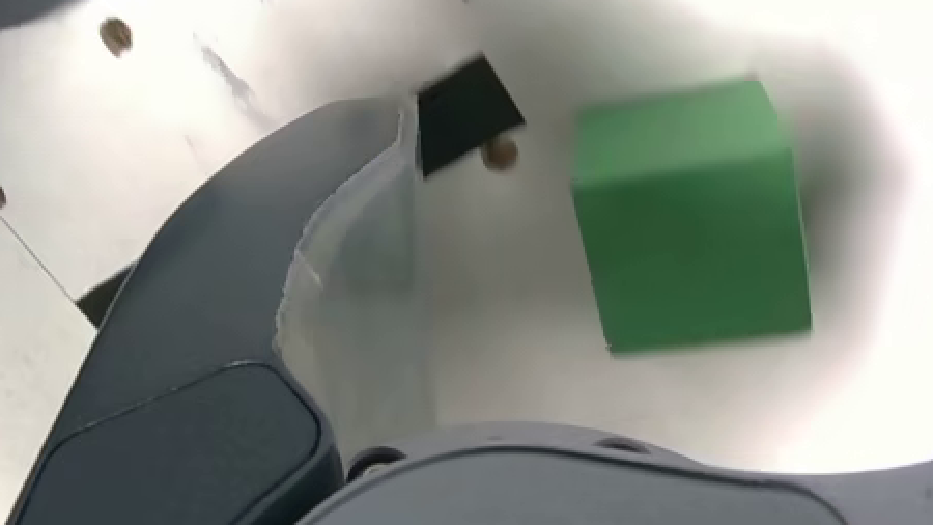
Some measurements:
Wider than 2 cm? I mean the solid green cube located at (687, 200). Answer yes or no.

yes

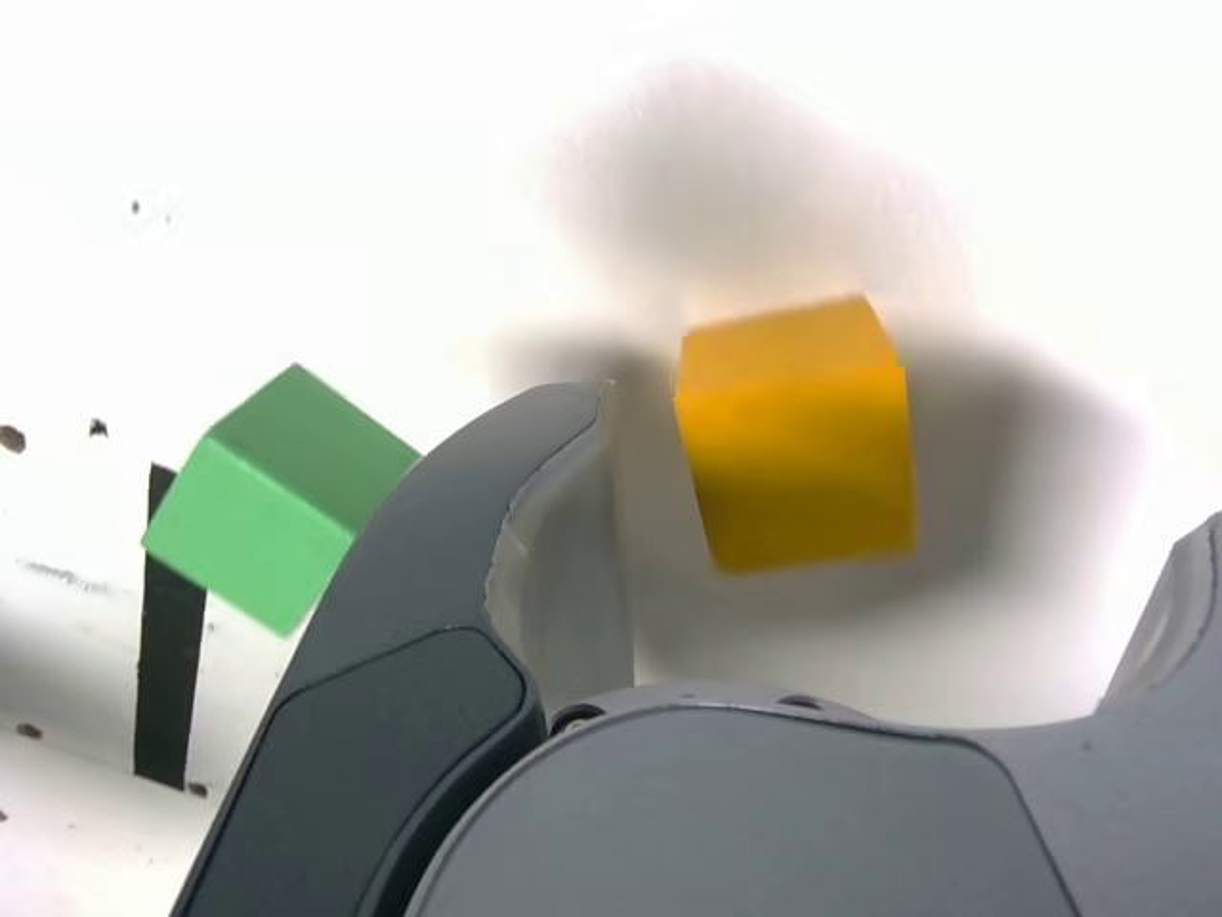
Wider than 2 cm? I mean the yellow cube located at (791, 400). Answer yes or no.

yes

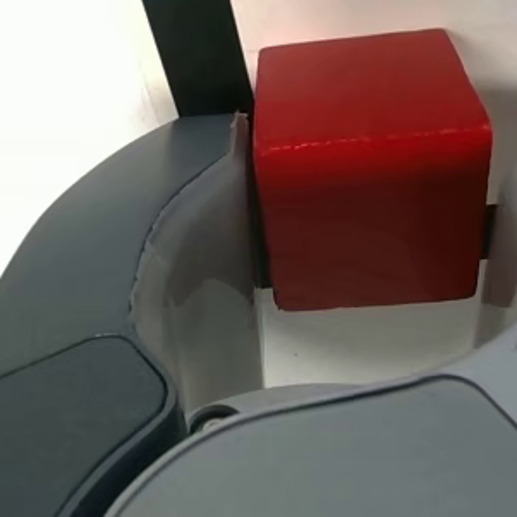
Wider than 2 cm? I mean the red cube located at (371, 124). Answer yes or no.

yes

